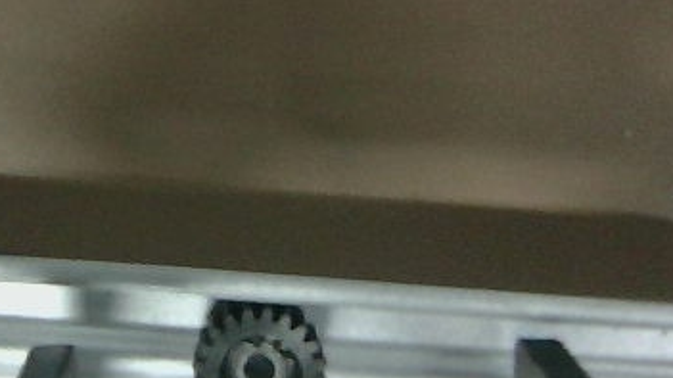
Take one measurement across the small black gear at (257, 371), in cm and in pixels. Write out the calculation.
True size: about 2.1 cm
Edges: (194, 371), (323, 371)
Size in the image = 323 - 194 = 129 px
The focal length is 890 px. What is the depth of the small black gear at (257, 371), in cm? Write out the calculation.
Depth = focal length * true size / size in the image = 890 * 2.1 / 129 = 14.5 cm
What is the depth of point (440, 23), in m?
0.15
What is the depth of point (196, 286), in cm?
14.7
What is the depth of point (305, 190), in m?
0.16
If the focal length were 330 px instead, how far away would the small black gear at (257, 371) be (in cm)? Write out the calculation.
Depth = focal length * true size / size in the image = 330 * 2.1 / 129 = 5.4 cm
